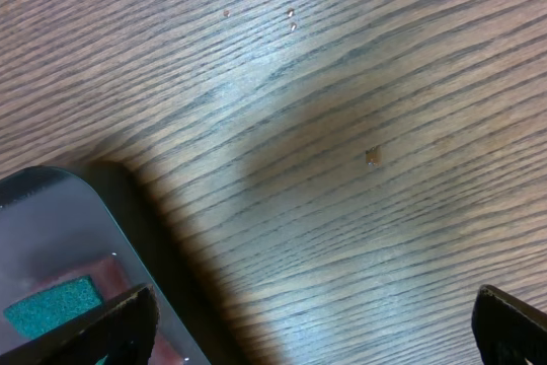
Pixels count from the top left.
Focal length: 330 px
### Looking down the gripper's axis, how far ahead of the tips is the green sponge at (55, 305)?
61 millimetres

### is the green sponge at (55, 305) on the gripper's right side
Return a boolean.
False

